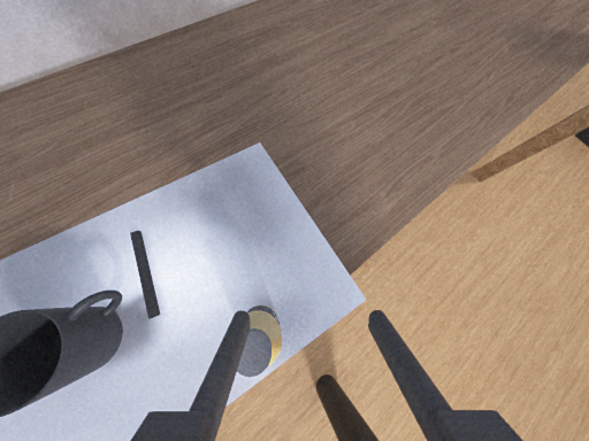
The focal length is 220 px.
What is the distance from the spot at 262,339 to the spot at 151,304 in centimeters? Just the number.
20.3
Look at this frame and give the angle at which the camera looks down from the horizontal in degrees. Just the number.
71
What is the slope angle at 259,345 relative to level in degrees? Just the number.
0
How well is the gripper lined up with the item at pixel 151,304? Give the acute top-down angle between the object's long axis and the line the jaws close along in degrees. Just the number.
68
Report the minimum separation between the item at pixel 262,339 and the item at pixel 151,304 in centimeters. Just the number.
10.8
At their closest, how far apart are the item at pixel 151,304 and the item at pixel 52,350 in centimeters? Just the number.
2.2
